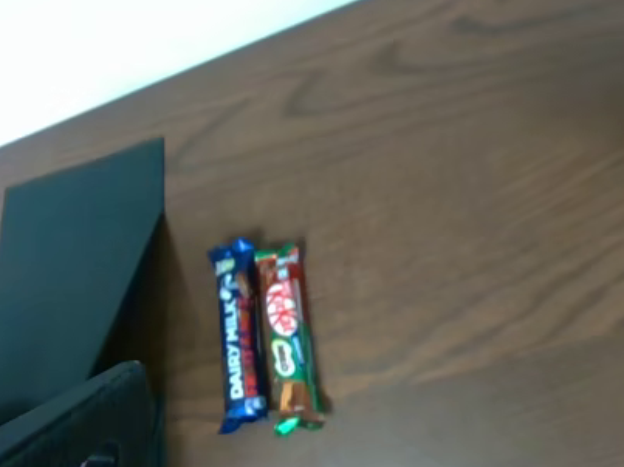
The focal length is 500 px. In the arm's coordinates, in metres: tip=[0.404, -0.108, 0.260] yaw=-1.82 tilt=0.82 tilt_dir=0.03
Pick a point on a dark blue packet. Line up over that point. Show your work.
Dark blue packet: at (233, 257)
Going straight down, the gripper lands at: (504, 400)
Offset right in the picture ≈ -0.208 m
Offset up in the picture ≈ 0.109 m
Picture right, in the arm's axes = (cos(yaw), sin(yaw)) = (cos(-1.82), sin(-1.82)) = (-0.247, -0.969)
Picture up, in the arm's axes = (-sin(yaw), cos(yaw)) = (0.969, -0.247)
Move = offset right * picture right + offset up * picture up = -0.208 * (-0.247, -0.969) + 0.109 * (0.969, -0.247) = (0.157, 0.175) m
Goal = tip + move = (0.404, -0.108) + (0.157, 0.175) = (0.561, 0.067) m
Distance to move = sqrt(0.157^2 + 0.175^2) = 0.235 m
Lined up before moving (within 0.02 m)? 0.235 >= 0.02, so no
